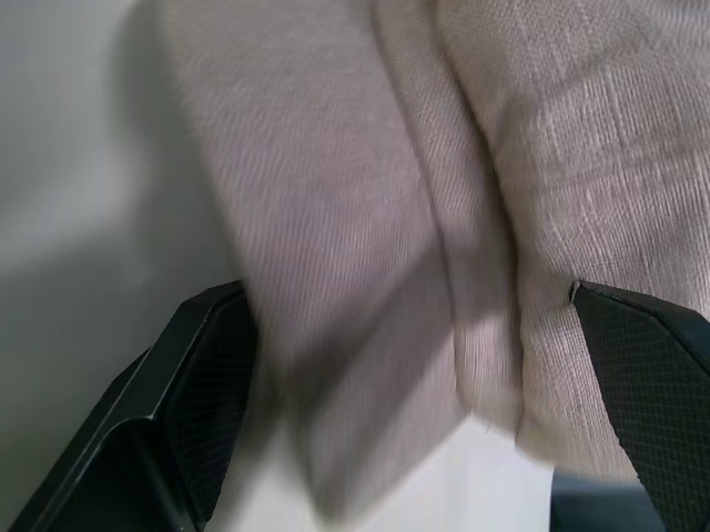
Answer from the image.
Give the depth of the spot at [665, 69] relative to the camera. Give it in cm. Round it. Reply in plain English.
Around 9 centimeters.
Tell me if the spot at [640, 201] is beyond 20 centimeters from the camera.
No
Compute the depth of the spot at [686, 494] in camera coordinates. Give it in cm. Round it. Reply in plain English.
It's 6 centimeters away.
